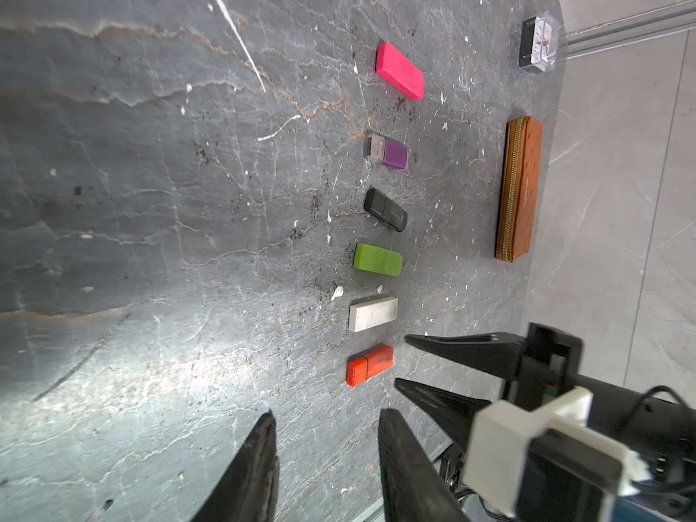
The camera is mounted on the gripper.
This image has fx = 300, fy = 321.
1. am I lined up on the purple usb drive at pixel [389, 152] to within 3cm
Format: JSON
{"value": false}
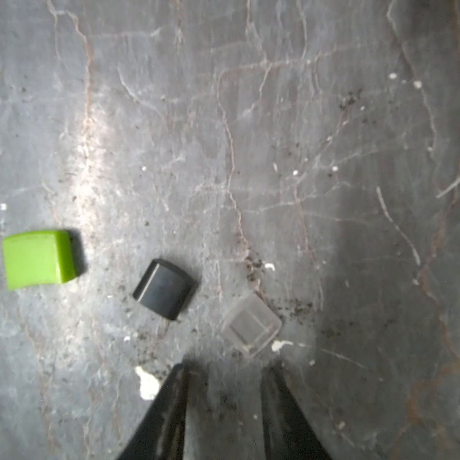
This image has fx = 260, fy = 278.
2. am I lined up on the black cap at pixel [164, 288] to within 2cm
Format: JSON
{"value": false}
